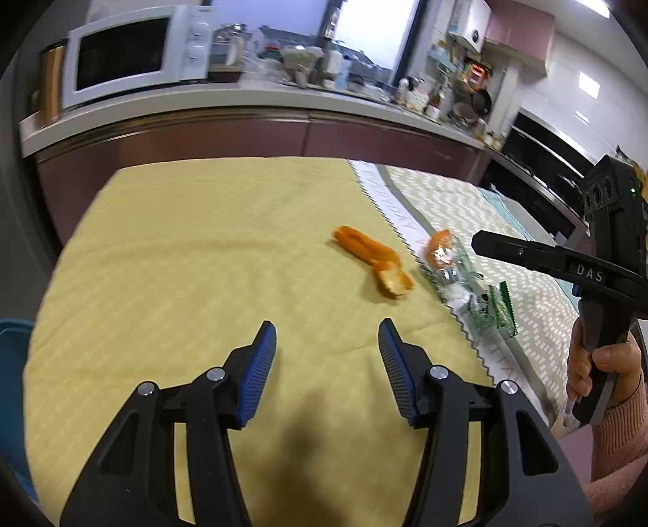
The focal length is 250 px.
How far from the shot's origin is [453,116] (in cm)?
175.7

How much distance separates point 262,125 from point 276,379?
1.945 ft

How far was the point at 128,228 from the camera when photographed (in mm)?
181

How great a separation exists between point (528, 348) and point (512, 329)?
53 mm

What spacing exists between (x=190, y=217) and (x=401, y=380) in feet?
0.736

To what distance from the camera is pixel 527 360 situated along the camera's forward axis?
18.0 centimetres

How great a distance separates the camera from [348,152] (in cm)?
76.6

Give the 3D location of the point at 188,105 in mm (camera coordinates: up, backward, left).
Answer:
(334, -396, 296)

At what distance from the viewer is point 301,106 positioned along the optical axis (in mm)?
560

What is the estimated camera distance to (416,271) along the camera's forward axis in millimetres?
237

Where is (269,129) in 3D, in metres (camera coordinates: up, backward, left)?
(0.336, -0.562, 0.145)

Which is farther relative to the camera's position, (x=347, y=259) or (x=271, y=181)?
(x=271, y=181)

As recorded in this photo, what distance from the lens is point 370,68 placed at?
132.3cm

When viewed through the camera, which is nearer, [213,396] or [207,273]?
[213,396]

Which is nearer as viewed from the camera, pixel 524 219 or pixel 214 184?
pixel 214 184

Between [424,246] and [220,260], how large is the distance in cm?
21.8

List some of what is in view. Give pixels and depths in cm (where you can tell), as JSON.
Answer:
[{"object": "counter", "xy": [243, 101], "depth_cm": 46.7}, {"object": "long orange peel", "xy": [371, 260], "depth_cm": 22.3}, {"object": "microwave", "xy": [134, 61]}, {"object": "stove", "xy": [539, 162]}, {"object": "yellow cloth", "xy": [203, 243], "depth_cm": 19.3}]

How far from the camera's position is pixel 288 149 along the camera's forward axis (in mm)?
637
